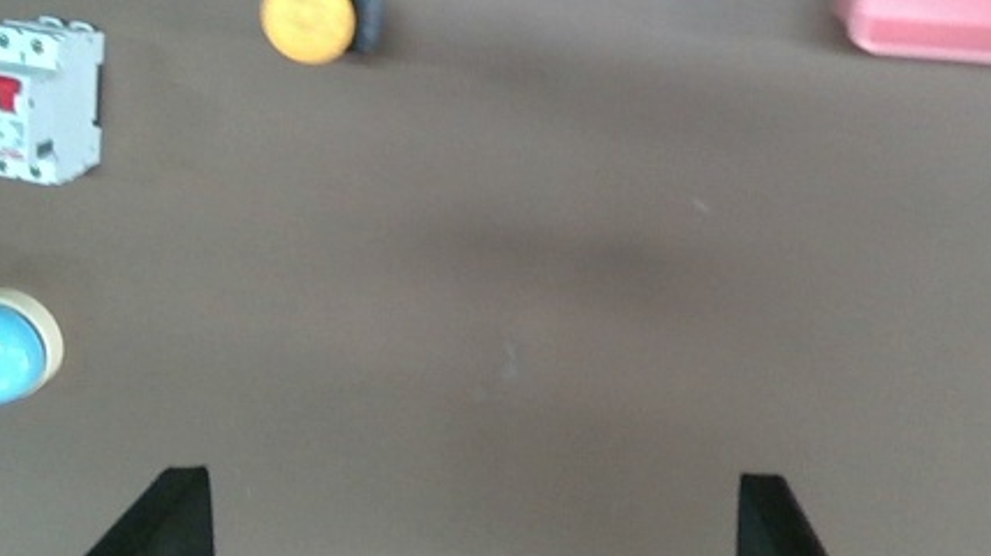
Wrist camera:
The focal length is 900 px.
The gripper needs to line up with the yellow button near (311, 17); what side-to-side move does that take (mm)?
left 87 mm

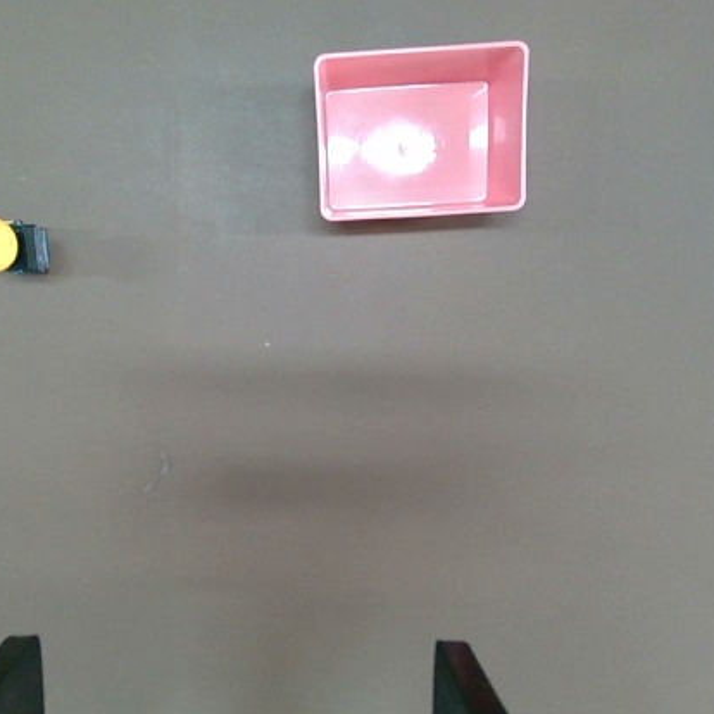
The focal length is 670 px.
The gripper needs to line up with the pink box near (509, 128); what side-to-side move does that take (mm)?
right 173 mm

